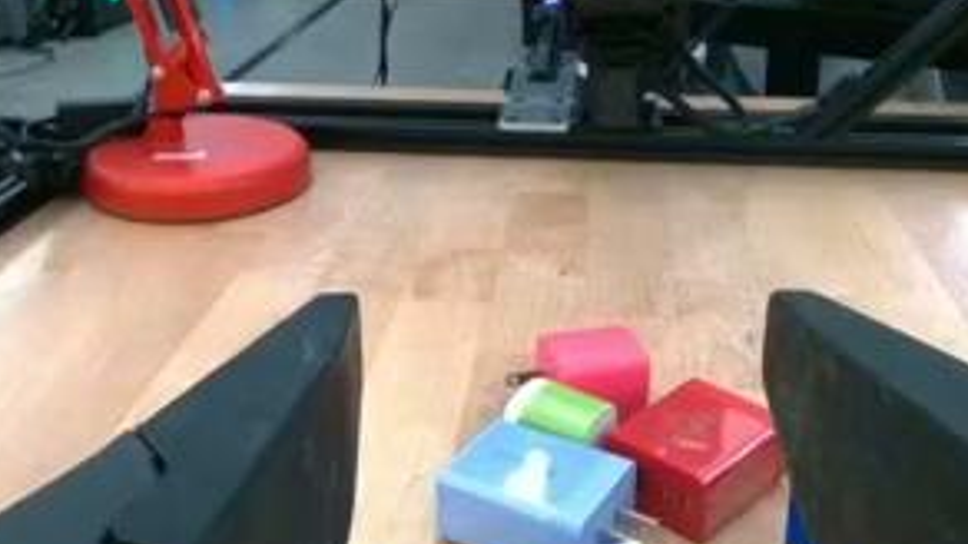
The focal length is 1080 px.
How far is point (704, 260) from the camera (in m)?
0.599
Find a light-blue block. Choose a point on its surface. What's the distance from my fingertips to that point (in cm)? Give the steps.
Where the fingertips would meet: pixel (559, 329), depth: about 11.0 cm
Light-blue block: pixel (532, 495), depth: about 35.5 cm
Forward = object depth - fingertip depth = 35.5 - 11.0 = 24.5 cm
Right of the fingertips: about 1.4 cm
Down from the fingertips: about 9.8 cm
Straight-line distance = sqrt(forward^2 + right^2 + down^2) = sqrt(24.5^2 + 1.4^2 + 9.8^2) = 26.4 cm
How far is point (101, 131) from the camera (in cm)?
69.8
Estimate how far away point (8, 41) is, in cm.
467.9
